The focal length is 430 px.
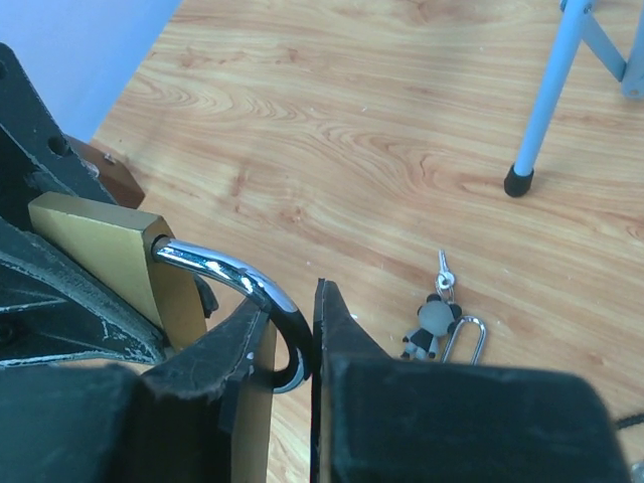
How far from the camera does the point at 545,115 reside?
285mm

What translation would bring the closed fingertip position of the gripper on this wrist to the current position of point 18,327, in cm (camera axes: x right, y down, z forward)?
(-9.7, 1.4, 0.1)

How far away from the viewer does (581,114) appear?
1.192 ft

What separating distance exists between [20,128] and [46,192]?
0.023 meters

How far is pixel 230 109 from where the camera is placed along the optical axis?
0.541 m

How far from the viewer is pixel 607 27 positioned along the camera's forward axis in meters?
0.382

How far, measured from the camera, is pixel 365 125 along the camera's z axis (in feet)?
1.467

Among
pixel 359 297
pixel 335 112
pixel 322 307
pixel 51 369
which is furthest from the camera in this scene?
pixel 335 112

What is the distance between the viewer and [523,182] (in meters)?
0.339

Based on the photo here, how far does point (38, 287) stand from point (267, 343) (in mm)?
80

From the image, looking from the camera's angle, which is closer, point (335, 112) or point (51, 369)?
point (51, 369)

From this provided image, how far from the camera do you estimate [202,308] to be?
14.4 cm

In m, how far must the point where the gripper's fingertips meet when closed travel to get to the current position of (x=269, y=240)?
0.295

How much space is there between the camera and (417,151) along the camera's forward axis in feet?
1.350

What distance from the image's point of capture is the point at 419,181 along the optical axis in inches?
15.72

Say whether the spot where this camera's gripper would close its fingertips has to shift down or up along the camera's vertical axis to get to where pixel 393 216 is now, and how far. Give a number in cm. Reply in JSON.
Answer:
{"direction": "up", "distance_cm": 4.0}

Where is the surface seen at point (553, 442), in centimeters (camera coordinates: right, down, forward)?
(1.6, 1.4, 3.1)

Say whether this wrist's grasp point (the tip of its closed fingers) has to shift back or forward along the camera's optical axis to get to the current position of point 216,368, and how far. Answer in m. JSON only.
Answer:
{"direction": "back", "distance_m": 0.074}

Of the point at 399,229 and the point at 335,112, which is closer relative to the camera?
the point at 399,229

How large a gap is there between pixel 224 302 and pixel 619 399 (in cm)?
32.9

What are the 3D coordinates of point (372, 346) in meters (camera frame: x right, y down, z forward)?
(0.010, 0.021, 0.089)

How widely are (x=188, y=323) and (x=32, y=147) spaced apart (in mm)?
82

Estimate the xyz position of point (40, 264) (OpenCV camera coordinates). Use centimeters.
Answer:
(-8.3, 0.7, 12.2)

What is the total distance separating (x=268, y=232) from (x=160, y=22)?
1.690 feet

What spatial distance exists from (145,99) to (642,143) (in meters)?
0.601

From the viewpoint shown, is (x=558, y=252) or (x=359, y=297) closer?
(x=558, y=252)

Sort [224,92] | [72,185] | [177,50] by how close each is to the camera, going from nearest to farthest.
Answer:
[72,185]
[224,92]
[177,50]
